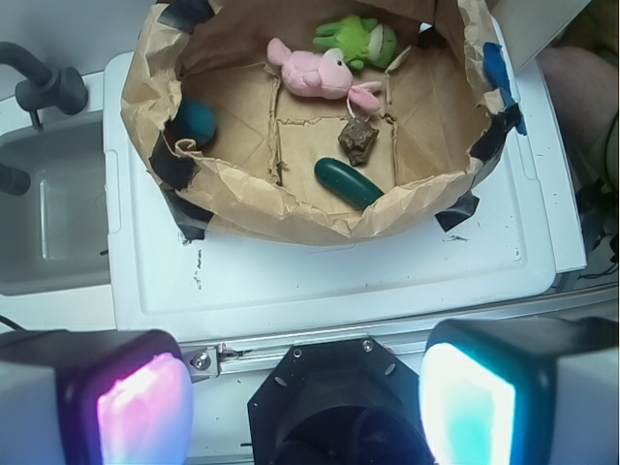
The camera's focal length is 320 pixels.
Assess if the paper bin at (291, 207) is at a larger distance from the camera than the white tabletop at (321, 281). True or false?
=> False.
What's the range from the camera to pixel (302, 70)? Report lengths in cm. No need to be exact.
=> 27 cm.
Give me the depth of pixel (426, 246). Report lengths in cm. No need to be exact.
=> 29 cm.
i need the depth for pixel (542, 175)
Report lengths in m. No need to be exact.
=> 0.29 m.
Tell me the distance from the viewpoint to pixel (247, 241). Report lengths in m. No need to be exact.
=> 0.29 m.
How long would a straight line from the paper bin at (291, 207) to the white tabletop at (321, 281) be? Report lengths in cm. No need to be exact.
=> 13 cm.
